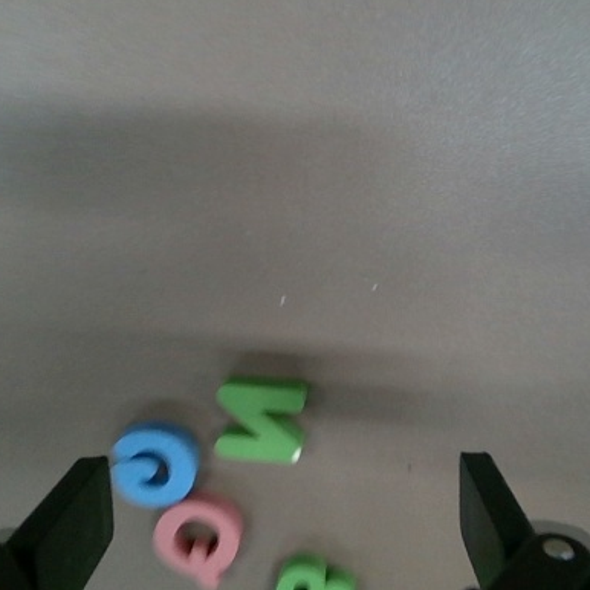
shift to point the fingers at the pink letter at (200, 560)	left: 37 mm, down: 68 mm
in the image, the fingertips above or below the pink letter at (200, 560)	above
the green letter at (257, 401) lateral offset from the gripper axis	left: 13 mm
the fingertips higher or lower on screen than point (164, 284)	lower
